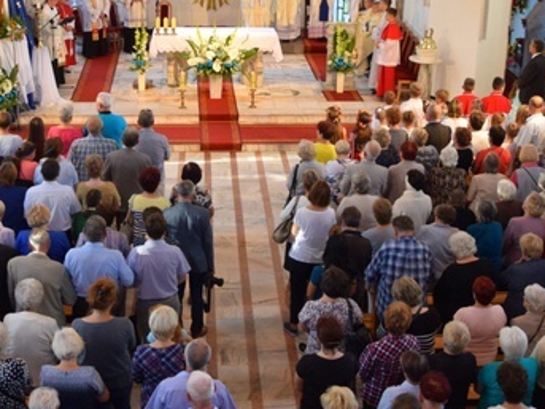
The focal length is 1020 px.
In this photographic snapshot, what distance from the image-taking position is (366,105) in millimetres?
16439

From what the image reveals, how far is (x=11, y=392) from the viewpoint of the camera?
5502mm

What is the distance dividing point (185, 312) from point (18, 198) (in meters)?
2.02

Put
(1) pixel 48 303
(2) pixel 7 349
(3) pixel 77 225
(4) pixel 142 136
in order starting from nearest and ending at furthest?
1. (2) pixel 7 349
2. (1) pixel 48 303
3. (3) pixel 77 225
4. (4) pixel 142 136

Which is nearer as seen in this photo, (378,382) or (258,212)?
(378,382)

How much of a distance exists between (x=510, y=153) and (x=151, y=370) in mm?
5376

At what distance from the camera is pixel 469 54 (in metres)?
15.3

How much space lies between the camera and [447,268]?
6.89 m

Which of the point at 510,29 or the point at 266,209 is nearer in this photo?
the point at 266,209

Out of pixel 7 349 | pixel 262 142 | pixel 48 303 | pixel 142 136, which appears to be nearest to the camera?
pixel 7 349

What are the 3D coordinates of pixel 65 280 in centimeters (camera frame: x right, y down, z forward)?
(-137, 50, 672)

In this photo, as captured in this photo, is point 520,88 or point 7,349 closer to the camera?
point 7,349

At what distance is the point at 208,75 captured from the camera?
1567 centimetres

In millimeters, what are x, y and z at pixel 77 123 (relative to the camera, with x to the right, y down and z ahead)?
(-2890, -1197, 14890)

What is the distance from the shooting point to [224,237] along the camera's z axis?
36.5 ft

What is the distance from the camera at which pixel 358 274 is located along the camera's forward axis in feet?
24.8

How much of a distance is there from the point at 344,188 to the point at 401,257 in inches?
67.3

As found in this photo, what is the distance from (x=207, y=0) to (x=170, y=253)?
15.1 meters

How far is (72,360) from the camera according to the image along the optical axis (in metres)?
5.55

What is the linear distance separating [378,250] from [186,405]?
209 cm

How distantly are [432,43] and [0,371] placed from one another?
11459mm

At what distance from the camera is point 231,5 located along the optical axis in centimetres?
2172

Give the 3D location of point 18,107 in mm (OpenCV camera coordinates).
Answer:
(-3772, -1436, 14898)
